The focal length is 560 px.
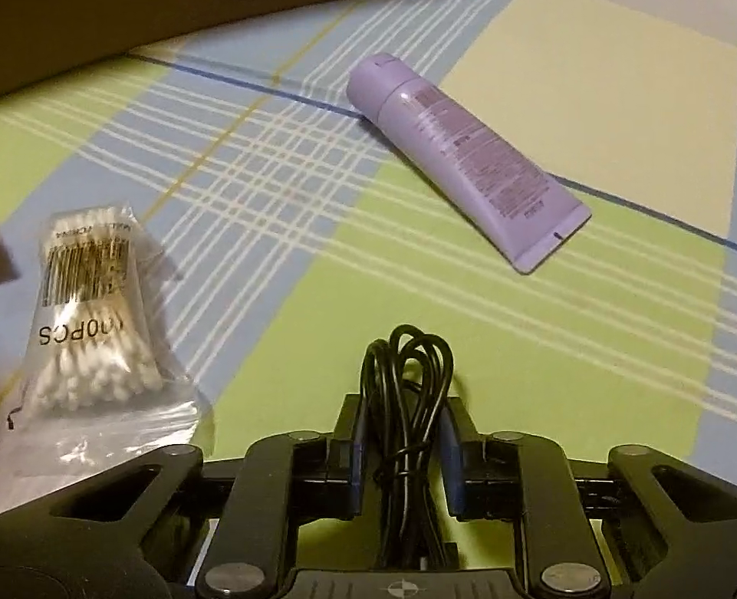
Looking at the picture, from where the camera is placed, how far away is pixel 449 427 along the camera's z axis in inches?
4.84

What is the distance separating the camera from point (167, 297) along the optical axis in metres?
0.204

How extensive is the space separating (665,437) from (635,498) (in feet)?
0.353

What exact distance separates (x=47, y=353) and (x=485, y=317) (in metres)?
0.149

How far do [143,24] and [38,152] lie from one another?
0.095m

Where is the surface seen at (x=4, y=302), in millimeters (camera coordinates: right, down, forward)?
(-152, 3, 205)

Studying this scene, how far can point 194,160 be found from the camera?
24.4 cm

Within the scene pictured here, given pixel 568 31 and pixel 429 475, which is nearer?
pixel 429 475

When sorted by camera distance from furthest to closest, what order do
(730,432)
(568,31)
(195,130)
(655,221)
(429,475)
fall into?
(568,31)
(195,130)
(655,221)
(730,432)
(429,475)

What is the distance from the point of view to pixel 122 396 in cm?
16.8

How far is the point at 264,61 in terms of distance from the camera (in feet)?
0.918

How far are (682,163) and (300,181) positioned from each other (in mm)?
171

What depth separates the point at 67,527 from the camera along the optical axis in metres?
0.064

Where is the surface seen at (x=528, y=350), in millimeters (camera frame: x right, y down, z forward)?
(53, 17, 186)

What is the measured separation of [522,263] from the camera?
203 millimetres

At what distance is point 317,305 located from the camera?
7.85 inches

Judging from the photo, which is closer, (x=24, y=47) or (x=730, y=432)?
(x=730, y=432)

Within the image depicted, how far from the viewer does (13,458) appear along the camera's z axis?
16.9 centimetres

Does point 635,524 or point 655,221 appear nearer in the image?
point 635,524

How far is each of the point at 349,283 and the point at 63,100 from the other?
0.693ft

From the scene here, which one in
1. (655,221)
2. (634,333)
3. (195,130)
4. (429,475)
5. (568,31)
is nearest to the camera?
(429,475)

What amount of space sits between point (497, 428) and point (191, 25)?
0.901 feet

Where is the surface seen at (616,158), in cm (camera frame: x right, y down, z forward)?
(10.9, -6.2, 23.2)
